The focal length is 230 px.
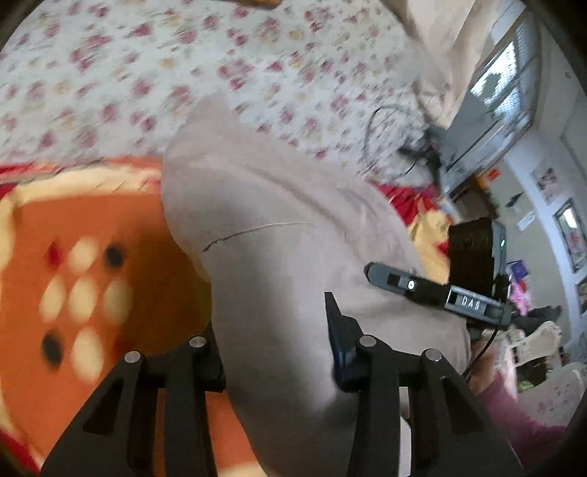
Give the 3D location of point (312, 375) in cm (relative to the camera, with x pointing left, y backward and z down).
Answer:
(-1.0, -6.7, 4.7)

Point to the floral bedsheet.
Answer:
[110,73]

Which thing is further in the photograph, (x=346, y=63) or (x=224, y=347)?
(x=346, y=63)

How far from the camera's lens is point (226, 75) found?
27.8 cm

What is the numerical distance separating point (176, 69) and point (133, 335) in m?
0.339

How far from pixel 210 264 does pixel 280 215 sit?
42mm

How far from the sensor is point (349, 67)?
1.253 feet

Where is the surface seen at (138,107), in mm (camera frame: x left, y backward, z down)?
(198, -224, -182)

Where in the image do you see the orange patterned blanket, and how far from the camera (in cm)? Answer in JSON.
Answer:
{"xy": [92, 257], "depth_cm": 16.6}

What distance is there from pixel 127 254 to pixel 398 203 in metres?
0.516

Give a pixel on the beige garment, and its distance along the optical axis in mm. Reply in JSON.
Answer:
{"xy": [279, 235], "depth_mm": 102}

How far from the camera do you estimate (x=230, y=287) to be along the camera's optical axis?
3.69 inches

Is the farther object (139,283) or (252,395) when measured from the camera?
(139,283)

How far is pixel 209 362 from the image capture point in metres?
0.071

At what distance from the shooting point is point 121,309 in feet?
0.510

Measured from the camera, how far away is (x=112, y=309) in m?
0.150

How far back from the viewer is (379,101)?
478 millimetres

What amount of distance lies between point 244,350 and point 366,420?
5.2cm

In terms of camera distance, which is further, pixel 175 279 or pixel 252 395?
pixel 175 279

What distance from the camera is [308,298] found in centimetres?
8.9
